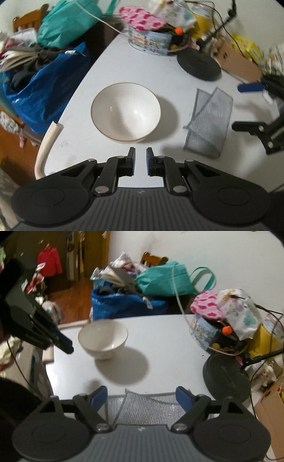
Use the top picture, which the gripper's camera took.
What's the grasp width for the white bowl located at [126, 111]? No need to be exact. Reply in plain English.

That'd be about 11cm.

Could you check which is nearer to the camera, the white bowl located at [126, 111] or the cluttered tin located at [150, 43]? Reply in plain English.

The white bowl, it seems.

